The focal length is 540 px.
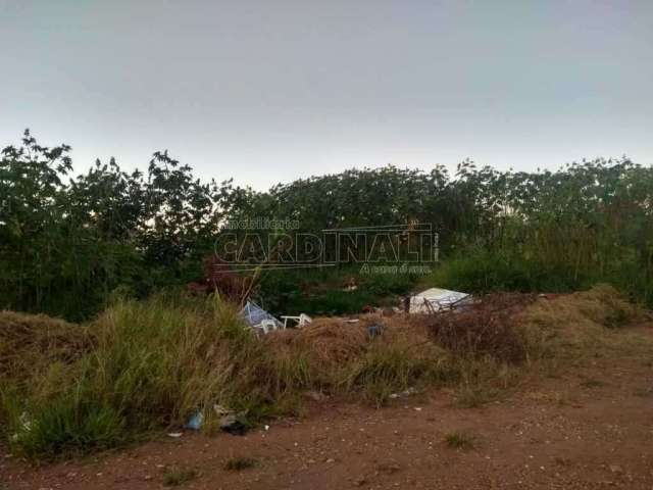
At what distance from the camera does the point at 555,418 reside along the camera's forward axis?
3307 millimetres

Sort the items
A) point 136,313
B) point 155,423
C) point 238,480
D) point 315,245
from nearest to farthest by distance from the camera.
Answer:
point 238,480
point 155,423
point 136,313
point 315,245

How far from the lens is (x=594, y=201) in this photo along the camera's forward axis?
8500 mm

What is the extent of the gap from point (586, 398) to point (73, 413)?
3262 mm

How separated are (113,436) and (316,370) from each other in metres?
1.48

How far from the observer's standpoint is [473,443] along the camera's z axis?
2.90m

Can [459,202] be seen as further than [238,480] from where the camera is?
Yes

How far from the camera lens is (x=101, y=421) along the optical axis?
114 inches

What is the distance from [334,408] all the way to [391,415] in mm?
385

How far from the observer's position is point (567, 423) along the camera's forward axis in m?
3.22

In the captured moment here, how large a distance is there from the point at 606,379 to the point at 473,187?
6.05 m

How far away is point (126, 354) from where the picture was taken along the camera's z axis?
3.46 m

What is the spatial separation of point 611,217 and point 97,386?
7.57 metres

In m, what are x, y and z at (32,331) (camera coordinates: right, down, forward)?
(-2.12, 0.62, 3.88)

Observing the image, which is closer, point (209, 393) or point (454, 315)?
point (209, 393)

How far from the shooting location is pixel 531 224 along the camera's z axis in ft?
28.5

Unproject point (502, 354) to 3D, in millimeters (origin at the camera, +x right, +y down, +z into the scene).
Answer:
(1453, 905, 4438)

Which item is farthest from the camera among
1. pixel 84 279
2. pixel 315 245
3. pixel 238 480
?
pixel 315 245

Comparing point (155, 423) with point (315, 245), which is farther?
point (315, 245)

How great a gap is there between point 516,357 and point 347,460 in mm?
2318

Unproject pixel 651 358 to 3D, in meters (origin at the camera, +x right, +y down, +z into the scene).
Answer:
(2.85, 1.00, 4.72)

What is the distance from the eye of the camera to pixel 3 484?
2.54m

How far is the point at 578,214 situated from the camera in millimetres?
8492
